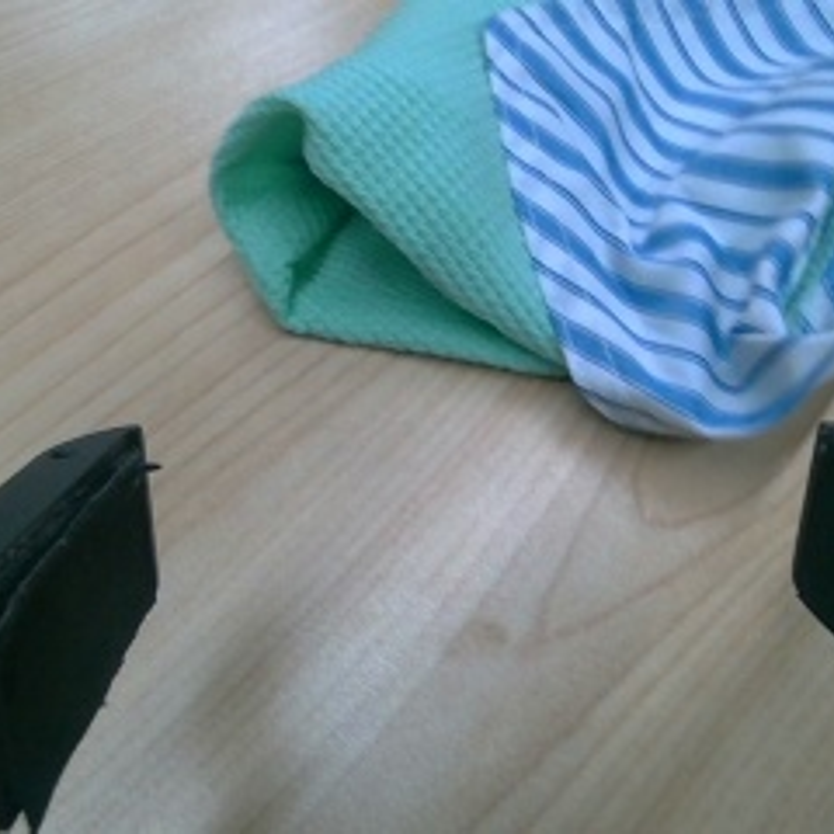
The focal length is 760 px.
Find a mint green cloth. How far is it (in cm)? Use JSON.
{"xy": [363, 206], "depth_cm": 14.0}
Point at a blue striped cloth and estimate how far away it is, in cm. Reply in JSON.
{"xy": [721, 126], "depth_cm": 16.7}
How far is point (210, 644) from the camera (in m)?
0.124
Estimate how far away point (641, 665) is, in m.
0.121
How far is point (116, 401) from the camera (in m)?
0.149
